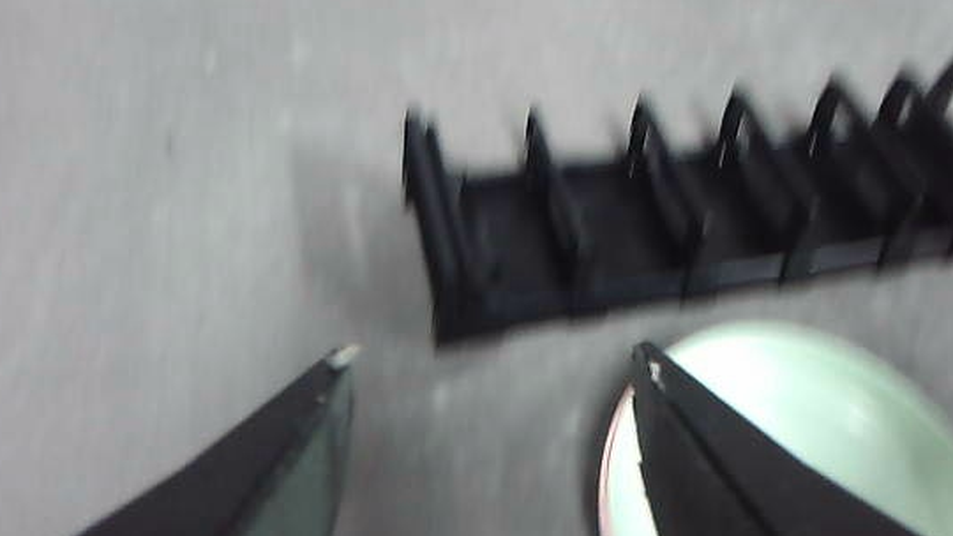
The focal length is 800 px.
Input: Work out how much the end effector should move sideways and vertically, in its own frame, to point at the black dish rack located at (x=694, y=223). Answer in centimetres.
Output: right 11.3 centimetres and down 11.3 centimetres
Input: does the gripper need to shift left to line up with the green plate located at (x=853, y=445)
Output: no
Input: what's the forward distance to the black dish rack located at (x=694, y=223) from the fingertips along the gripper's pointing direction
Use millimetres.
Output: approx. 316 millimetres
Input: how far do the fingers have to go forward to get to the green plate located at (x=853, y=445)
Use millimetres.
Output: approx. 267 millimetres
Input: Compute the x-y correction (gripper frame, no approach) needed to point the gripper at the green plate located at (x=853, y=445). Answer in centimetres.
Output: right 20.0 centimetres and down 22.7 centimetres
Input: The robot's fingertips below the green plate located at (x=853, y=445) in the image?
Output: no
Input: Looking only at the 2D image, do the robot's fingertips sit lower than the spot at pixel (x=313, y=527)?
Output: no
